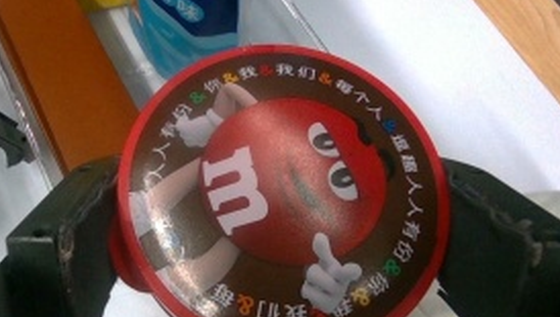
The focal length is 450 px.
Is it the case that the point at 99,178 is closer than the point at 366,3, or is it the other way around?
the point at 99,178

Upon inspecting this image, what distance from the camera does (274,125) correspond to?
0.289 ft

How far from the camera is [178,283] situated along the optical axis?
0.076m

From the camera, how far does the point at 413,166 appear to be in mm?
90

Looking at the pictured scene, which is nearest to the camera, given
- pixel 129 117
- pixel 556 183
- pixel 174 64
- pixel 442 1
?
pixel 129 117

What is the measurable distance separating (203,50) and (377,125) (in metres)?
0.163

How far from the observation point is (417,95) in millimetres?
336

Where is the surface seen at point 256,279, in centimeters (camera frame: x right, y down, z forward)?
(-0.4, 2.1, 7.8)

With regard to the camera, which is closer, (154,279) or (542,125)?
(154,279)

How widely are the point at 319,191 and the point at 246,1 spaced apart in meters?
0.143

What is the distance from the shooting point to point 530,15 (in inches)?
16.21

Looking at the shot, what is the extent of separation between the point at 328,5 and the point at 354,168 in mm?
291

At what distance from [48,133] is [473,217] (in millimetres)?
203

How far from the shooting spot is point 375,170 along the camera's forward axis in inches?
3.48

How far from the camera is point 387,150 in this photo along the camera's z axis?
9.0 cm

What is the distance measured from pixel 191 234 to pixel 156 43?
8.37 inches

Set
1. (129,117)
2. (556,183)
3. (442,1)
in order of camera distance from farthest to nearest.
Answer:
1. (442,1)
2. (556,183)
3. (129,117)

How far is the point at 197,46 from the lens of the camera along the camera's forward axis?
0.231m

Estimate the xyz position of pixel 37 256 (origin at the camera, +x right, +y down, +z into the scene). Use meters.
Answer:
(-0.036, 0.014, 0.061)

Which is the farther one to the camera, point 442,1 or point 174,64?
point 442,1

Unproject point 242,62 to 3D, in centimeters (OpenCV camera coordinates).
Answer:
(-0.8, -2.0, 9.1)

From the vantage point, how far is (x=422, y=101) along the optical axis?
13.18 inches
